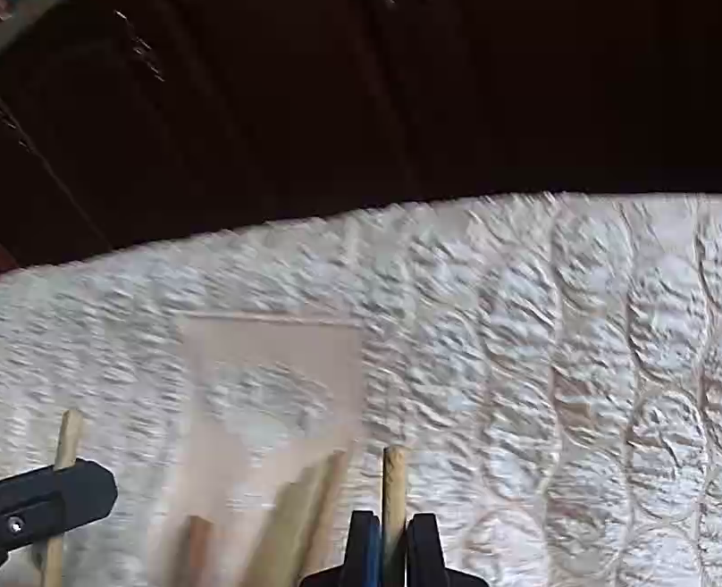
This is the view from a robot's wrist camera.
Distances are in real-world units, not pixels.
**how far apart the spot at pixel [317, 315] and the spot at pixel [117, 423]
Roughly is fine. Reply in plain English.**
It comes to 140 mm.

**What distance is the spot at pixel [117, 423] from the camera at? Roughly is fine. Reply in plain English.**
280 mm from the camera.

**Give me the range from the camera to the spot at pixel [633, 387]. Roughly is fine. Reply in plain English.**
Roughly 174 mm from the viewpoint.

**From this vantage point, how far off is the spot at pixel [143, 389]? Roughly is fine. Reply in plain English.**
280 mm, roughly.

**how far is it the spot at pixel [143, 389] to the spot at pixel [636, 396]
Roughly is fine. Reply in plain English.**
241 mm

